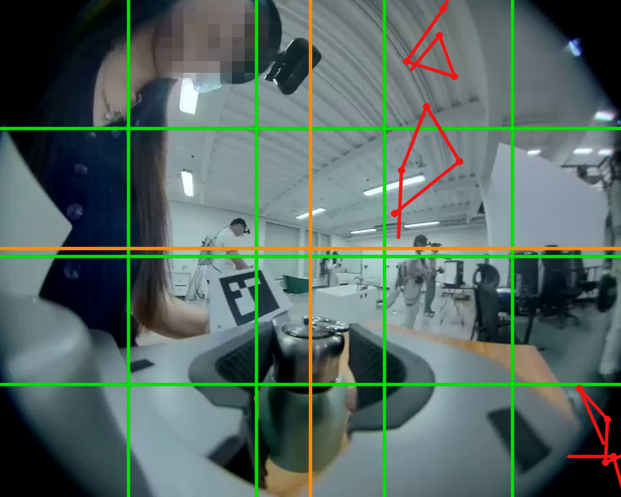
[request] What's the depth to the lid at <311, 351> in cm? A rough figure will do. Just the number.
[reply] 7
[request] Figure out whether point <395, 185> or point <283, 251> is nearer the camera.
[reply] point <395, 185>
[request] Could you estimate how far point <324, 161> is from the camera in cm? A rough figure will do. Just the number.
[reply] 232
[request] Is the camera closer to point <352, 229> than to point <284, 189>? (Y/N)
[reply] N
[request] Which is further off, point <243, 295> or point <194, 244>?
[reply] point <194, 244>
